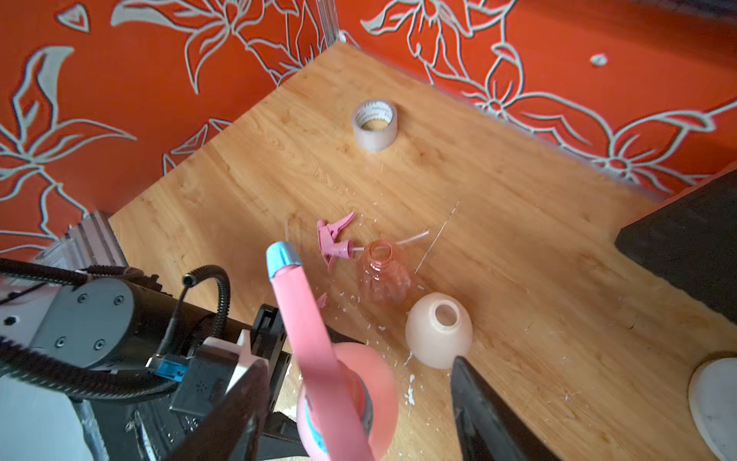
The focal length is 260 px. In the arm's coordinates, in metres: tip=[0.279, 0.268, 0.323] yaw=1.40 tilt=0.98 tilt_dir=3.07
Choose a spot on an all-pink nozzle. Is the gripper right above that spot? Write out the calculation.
All-pink nozzle: pixel (333, 241)
Going straight down, the gripper lands at: (392, 376)
Offset right in the picture: about -0.092 m
Offset up in the picture: about 0.192 m
Picture right, in the arm's axes = (cos(yaw), sin(yaw)) = (cos(1.40), sin(1.40)) = (0.170, 0.985)
Picture up, in the arm's axes = (-sin(yaw), cos(yaw)) = (-0.985, 0.170)
Move = offset right * picture right + offset up * picture up = -0.092 * (0.170, 0.985) + 0.192 * (-0.985, 0.170) = (-0.205, -0.058) m
New position = tip + move = (0.279, 0.268) + (-0.205, -0.058) = (0.074, 0.210) m
Length of the move = sqrt((-0.205)^2 + (-0.058)^2) = 0.213 m
Lined up (within 0.02 m)? 0.213 >= 0.02, so no
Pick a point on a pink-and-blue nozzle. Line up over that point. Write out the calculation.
Pink-and-blue nozzle: pixel (307, 327)
Going straight down, the gripper lands at: (392, 376)
Offset right in the picture: about -0.022 m
Offset up in the picture: about 0.015 m
Picture right, in the arm's axes = (cos(yaw), sin(yaw)) = (cos(1.40), sin(1.40)) = (0.170, 0.985)
Picture up, in the arm's axes = (-sin(yaw), cos(yaw)) = (-0.985, 0.170)
Move = offset right * picture right + offset up * picture up = -0.022 * (0.170, 0.985) + 0.015 * (-0.985, 0.170) = (-0.019, -0.019) m
New position = tip + move = (0.279, 0.268) + (-0.019, -0.019) = (0.260, 0.249) m
Length of the move = sqrt((-0.019)^2 + (-0.019)^2) = 0.027 m
Lined up before moving (within 0.02 m)? 0.027 >= 0.02, so no
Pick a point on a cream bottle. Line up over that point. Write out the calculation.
Cream bottle: pixel (438, 329)
Going straight down, the gripper lands at: (392, 376)
Offset right in the picture: about 0.052 m
Offset up in the picture: about 0.038 m
Picture right, in the arm's axes = (cos(yaw), sin(yaw)) = (cos(1.40), sin(1.40)) = (0.170, 0.985)
Picture up, in the arm's axes = (-sin(yaw), cos(yaw)) = (-0.985, 0.170)
Move = offset right * picture right + offset up * picture up = 0.052 * (0.170, 0.985) + 0.038 * (-0.985, 0.170) = (-0.029, 0.058) m
New position = tip + move = (0.279, 0.268) + (-0.029, 0.058) = (0.250, 0.326) m
Length of the move = sqrt((-0.029)^2 + 0.058^2) = 0.065 m
Lined up before moving (within 0.02 m)? 0.065 >= 0.02, so no
